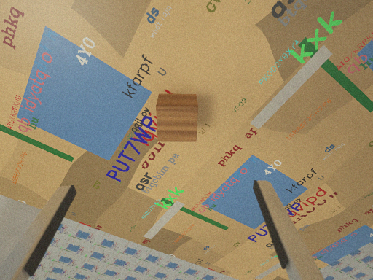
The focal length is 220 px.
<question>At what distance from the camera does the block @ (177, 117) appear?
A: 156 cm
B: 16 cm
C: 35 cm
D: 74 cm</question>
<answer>B</answer>
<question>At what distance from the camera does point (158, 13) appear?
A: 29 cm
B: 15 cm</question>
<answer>B</answer>
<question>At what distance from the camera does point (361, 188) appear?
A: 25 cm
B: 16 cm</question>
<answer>A</answer>
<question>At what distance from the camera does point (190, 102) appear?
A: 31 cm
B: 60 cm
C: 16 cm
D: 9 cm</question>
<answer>C</answer>
